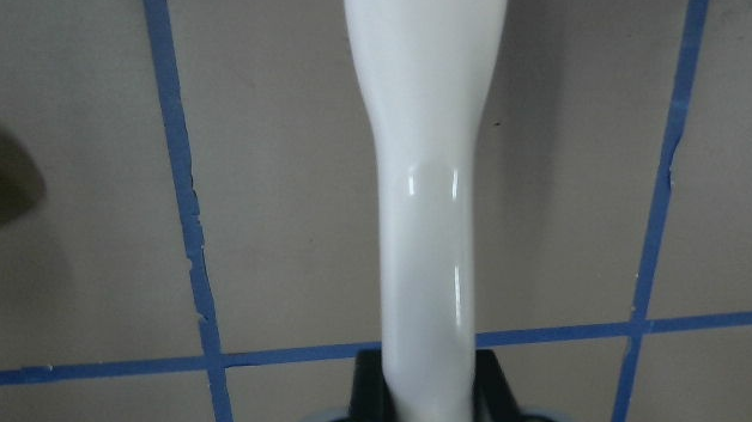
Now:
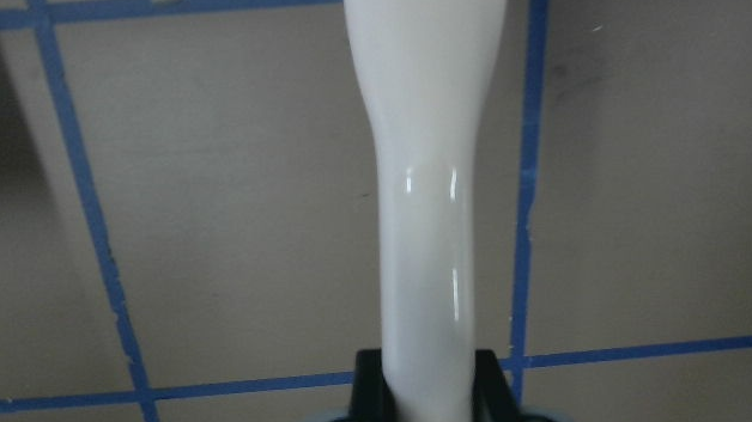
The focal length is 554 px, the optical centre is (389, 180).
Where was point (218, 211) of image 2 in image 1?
[328, 138]
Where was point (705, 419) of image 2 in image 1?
out of view
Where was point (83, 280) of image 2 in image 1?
[159, 220]
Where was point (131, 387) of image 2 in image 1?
[200, 353]
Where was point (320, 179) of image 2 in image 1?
hidden
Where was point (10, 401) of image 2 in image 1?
[56, 368]
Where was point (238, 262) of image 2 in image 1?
[344, 202]
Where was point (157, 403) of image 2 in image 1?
[226, 370]
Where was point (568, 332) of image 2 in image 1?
[695, 294]
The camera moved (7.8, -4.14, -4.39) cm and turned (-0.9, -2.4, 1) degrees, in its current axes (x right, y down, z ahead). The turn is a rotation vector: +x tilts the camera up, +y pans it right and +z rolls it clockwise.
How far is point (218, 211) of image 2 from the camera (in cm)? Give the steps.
In image 1: (328, 138)
Lens distortion: small
Without the rotation = (328, 138) rotated by (0.9, 2.4, -1) degrees = (351, 130)
Parallax in x = 351 − 218 = 133 px
Pixels from centre = 351 − 389 = -38 px
Depth = (focal length × move right − pixels from centre × move ahead) / parallax = (554 × 7.8 − (-38) × (-4.39)) / 133 = (4321.2 − 166.82) / 133 = 4154.38 / 133 = 31.2 cm
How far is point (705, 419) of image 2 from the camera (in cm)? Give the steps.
In image 1: out of view, so can't triangulate
Depth ≈ 40.2 cm
